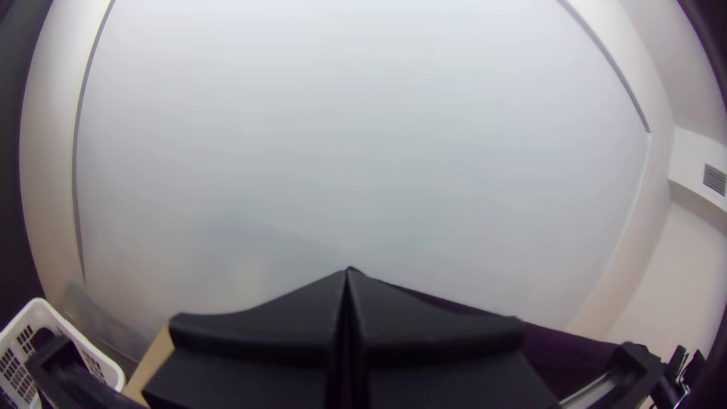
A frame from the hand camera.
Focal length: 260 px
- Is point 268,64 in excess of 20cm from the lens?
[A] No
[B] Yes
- [B]
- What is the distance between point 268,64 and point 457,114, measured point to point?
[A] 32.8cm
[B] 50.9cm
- [A]
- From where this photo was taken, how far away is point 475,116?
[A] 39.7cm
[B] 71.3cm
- [A]
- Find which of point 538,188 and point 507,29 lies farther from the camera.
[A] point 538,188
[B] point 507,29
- [A]
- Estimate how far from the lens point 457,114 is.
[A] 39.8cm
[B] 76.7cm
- [A]
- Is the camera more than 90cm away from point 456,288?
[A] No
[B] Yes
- [A]
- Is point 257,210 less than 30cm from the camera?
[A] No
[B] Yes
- [A]
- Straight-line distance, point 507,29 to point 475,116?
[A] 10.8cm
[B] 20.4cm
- [B]
